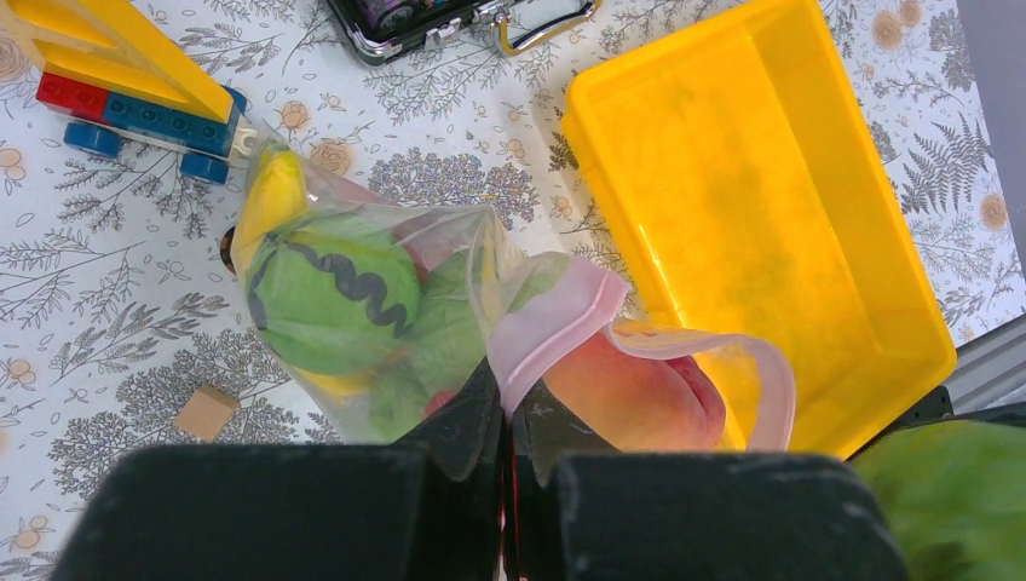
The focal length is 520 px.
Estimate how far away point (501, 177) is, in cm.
41.3
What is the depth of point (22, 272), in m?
0.32
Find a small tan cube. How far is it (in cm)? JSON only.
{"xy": [208, 410], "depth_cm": 32.8}
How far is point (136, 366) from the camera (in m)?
0.34
